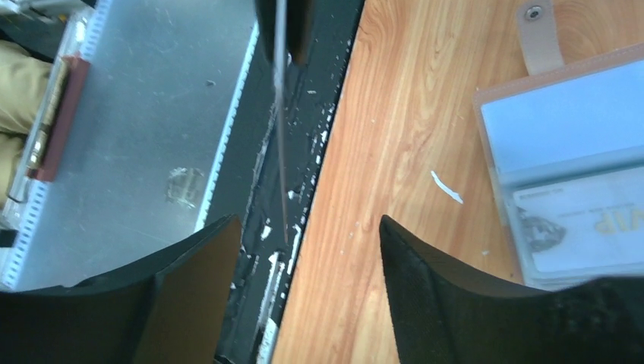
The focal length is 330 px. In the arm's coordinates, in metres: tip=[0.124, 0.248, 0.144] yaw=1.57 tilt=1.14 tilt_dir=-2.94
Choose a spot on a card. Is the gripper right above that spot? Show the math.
Card: pixel (580, 214)
Where the gripper would land: (375, 237)
Gap right in the picture: about 0.135 m
Gap up in the picture: about 0.010 m
Picture right, in the arm's axes = (cos(yaw), sin(yaw)) = (cos(1.57), sin(1.57)) = (0.001, 1.000)
Picture up, in the arm's axes = (-sin(yaw), cos(yaw)) = (-1.000, 0.001)
Move = gap right * picture right + gap up * picture up = 0.135 * (0.001, 1.000) + 0.010 * (-1.000, 0.001) = (-0.010, 0.135) m
Target = tip + move = (0.124, 0.248) + (-0.010, 0.135) = (0.114, 0.383) m
Distance to move = sqrt((-0.010)^2 + 0.135^2) = 0.135 m
Lined up (within 0.02 m)? 0.135 >= 0.02, so no
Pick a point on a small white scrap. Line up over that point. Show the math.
Small white scrap: pixel (450, 192)
Where the gripper would land: (375, 237)
Gap right in the picture: about 0.061 m
Gap up in the picture: about 0.033 m
Picture right, in the arm's axes = (cos(yaw), sin(yaw)) = (cos(1.57), sin(1.57)) = (0.001, 1.000)
Picture up, in the arm's axes = (-sin(yaw), cos(yaw)) = (-1.000, 0.001)
Move = gap right * picture right + gap up * picture up = 0.061 * (0.001, 1.000) + 0.033 * (-1.000, 0.001) = (-0.033, 0.061) m
Target = tip + move = (0.124, 0.248) + (-0.033, 0.061) = (0.091, 0.309) m
Distance to move = sqrt((-0.033)^2 + 0.061^2) = 0.069 m
Lined up already (within 0.02 m)? 0.069 >= 0.02, so no
